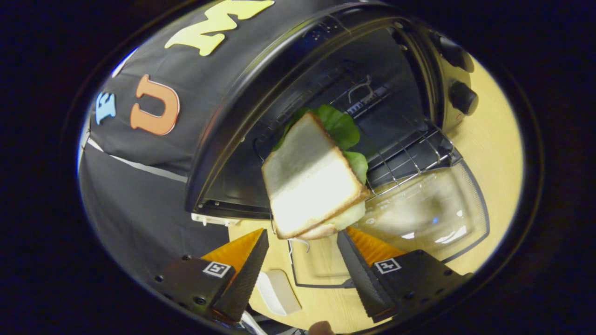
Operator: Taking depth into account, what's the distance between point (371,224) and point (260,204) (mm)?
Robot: 158 mm
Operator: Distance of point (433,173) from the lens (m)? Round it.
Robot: 0.14 m
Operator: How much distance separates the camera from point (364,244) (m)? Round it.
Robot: 0.10 m
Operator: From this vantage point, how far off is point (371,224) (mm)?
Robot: 178 mm
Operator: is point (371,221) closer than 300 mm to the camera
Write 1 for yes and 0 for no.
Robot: 1
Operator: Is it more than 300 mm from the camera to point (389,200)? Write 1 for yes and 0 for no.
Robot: 0
